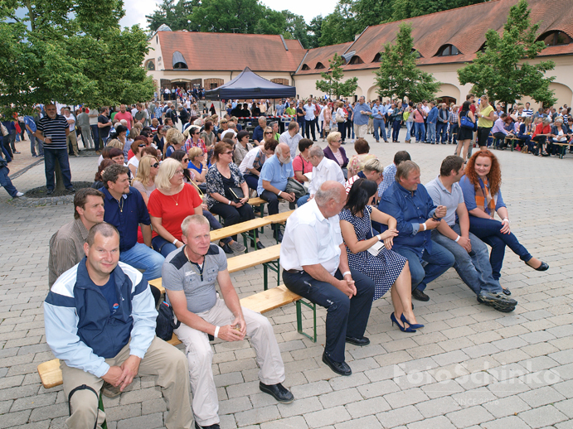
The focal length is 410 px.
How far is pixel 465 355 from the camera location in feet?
12.6

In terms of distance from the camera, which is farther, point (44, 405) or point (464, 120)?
point (464, 120)

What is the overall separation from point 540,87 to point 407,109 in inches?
218

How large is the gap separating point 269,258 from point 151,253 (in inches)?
52.4

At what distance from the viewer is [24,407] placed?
3.23 meters

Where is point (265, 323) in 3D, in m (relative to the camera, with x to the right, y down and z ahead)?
(-0.17, 0.90, 3.37)

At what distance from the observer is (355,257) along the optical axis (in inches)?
169

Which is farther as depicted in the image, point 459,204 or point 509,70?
point 509,70

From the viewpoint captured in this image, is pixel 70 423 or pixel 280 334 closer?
pixel 70 423

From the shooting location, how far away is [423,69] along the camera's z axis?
31.5 m

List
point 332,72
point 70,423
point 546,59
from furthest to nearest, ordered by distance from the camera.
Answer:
1. point 332,72
2. point 546,59
3. point 70,423

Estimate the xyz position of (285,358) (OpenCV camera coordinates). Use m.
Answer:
(-0.01, 1.37, 3.87)

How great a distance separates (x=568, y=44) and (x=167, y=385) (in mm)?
28992

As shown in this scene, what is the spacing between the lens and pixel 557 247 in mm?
6348

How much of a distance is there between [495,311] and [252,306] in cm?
283

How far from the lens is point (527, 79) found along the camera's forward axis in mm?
16582

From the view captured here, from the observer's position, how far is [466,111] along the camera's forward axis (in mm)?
11819

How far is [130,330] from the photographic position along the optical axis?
306 centimetres

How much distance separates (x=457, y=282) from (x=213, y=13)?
66.6 meters

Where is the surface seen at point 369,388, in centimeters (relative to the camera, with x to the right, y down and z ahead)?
(70, 147, 344)

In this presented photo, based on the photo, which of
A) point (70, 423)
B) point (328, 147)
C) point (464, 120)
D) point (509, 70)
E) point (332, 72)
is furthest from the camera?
point (332, 72)

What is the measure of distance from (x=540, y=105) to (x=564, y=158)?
1181cm

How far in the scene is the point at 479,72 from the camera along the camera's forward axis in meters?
17.4
